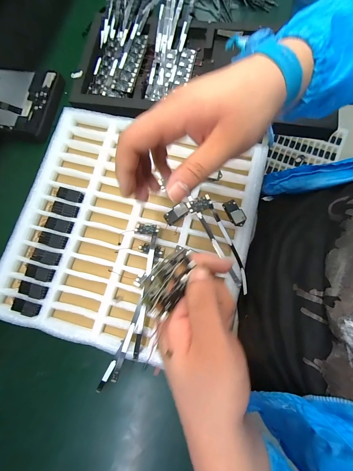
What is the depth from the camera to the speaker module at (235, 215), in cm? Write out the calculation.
Edge pixels: (228, 201), (242, 226)
True size across the view: about 4.1 cm
Size in the image = sqrt((242 - 228)^2 + (226 - 201)^2) = 29 px
Focal length: about 230 px
Depth = focal length * true size / size in the image = 230 * 4.1 / 29 = 32.5 cm
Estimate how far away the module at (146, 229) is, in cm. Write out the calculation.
Edge pixels: (134, 228), (158, 230)
True size across the view: about 3.5 cm
Size in the image = sqrt((158 - 134)^2 + (230 - 228)^2) = 24 px
Depth = focal length * true size / size in the image = 230 * 3.5 / 24 = 33.5 cm
